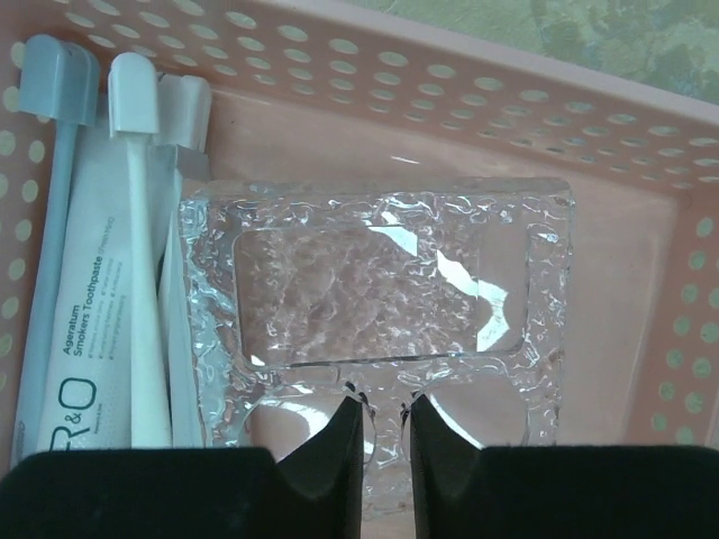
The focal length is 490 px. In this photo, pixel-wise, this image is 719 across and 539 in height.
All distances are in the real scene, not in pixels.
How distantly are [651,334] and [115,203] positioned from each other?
24.1cm

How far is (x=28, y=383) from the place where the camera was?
0.630 feet

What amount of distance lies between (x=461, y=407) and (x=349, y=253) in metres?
0.054

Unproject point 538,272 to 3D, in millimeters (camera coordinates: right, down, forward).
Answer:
(47, 1, 125)

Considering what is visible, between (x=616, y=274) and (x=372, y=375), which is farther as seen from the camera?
(x=616, y=274)

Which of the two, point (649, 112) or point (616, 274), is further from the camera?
point (616, 274)

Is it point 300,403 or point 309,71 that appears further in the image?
point 309,71

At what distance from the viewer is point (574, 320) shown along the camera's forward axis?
0.222 meters

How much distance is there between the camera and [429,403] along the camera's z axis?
4.78 inches

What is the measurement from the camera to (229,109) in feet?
0.683

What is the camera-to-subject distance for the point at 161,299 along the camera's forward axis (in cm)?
19.5

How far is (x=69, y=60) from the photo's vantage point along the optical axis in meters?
0.175

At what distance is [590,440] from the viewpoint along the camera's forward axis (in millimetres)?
226

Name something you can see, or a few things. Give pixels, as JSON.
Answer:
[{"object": "clear textured plastic holder", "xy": [383, 282]}, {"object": "pink mesh basket", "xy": [630, 135]}]

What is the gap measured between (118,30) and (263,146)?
64 millimetres

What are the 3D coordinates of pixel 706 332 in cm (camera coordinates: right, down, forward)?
(14.4, 2.6, 19.0)

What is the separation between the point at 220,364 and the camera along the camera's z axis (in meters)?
0.122

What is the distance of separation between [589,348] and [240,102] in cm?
19.2
